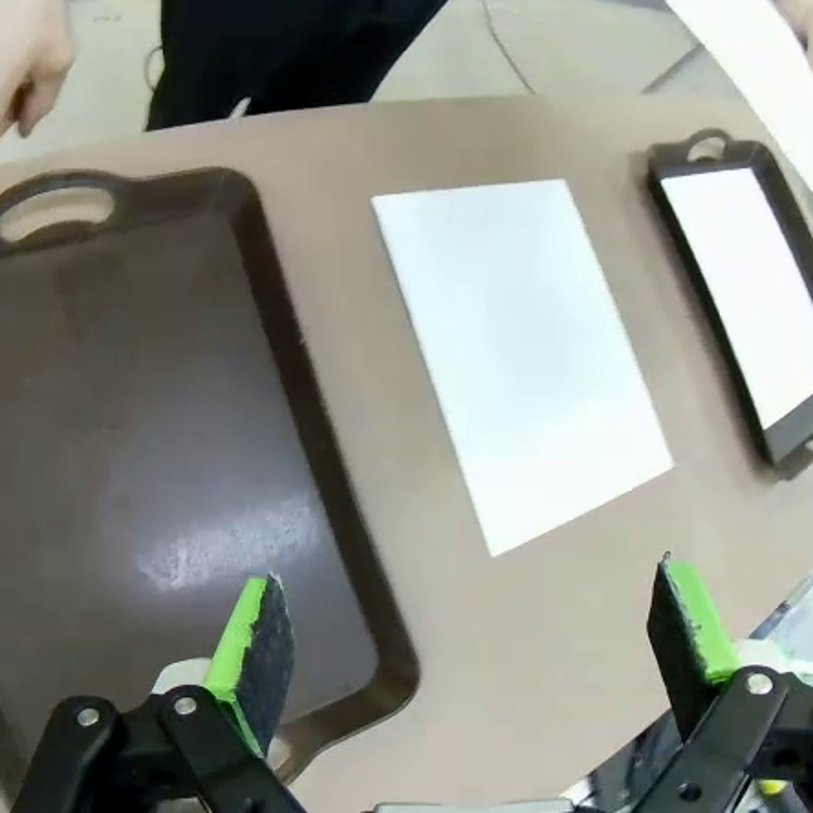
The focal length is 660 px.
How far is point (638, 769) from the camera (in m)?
0.65
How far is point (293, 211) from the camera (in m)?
0.48
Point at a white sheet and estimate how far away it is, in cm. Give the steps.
Position in the image: (552, 420)
Opposite edges: (471, 187), (583, 513)
Apparent span = sqrt((583 - 471)^2 + (513 - 187)^2) = 345 px
Actual span ≈ 29.8 cm
Depth = focal length * actual span / apparent span = 660 * 29.8 / 345 = 57.0 cm
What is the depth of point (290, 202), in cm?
48.4
